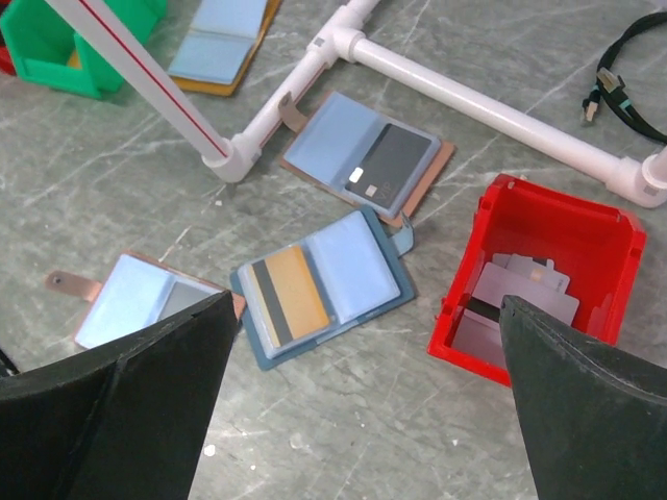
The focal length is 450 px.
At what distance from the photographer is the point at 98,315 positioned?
47.4 cm

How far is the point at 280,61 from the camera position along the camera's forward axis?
54.3 centimetres

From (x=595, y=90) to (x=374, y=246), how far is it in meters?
0.271

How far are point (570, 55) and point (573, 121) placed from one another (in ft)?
0.270

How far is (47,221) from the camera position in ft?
1.803

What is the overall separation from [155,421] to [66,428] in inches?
1.14

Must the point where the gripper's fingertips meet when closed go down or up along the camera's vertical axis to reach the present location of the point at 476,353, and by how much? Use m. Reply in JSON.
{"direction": "down", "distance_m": 0.071}

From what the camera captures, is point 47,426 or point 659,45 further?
point 659,45

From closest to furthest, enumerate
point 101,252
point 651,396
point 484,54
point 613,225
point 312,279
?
1. point 651,396
2. point 613,225
3. point 312,279
4. point 484,54
5. point 101,252

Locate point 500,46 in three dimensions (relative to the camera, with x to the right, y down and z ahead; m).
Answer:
(0.184, -0.224, 0.477)

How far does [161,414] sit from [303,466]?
1.064 ft

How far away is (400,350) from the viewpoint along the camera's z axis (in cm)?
40.2

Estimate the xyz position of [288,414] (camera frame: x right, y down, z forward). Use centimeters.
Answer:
(-3.9, 14.6, 41.0)

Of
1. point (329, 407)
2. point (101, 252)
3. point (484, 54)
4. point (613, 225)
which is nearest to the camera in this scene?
point (613, 225)

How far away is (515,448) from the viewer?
1.160 feet

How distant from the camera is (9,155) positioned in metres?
0.598

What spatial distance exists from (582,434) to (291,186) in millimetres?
424

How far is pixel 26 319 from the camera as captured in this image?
51.3 cm

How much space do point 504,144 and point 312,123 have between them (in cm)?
20.2

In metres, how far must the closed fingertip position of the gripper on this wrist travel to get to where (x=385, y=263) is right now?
0.271

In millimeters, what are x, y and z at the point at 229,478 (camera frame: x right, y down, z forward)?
(-89, 200, 405)

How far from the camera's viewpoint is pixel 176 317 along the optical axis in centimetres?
12.6

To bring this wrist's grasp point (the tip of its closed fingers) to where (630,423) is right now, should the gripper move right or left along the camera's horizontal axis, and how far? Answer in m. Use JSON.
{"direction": "right", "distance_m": 0.036}

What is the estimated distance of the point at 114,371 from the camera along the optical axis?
8.9cm

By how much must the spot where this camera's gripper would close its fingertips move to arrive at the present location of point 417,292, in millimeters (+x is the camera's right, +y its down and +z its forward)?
(68, 21, 265)

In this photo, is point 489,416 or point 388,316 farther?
point 388,316

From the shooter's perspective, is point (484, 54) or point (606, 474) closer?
point (606, 474)
